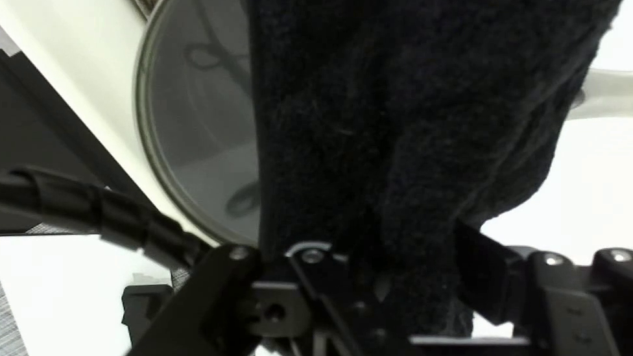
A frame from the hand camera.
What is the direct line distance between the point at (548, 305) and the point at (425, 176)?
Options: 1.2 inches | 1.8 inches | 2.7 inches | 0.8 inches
1.8 inches
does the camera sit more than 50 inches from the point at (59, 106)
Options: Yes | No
No
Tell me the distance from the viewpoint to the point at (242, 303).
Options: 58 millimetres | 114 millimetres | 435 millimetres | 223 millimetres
114 millimetres
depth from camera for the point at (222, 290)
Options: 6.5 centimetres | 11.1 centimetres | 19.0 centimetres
11.1 centimetres
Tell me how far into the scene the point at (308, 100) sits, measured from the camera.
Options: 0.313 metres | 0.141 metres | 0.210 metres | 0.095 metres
0.141 metres
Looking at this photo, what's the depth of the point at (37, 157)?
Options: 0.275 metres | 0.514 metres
0.514 metres
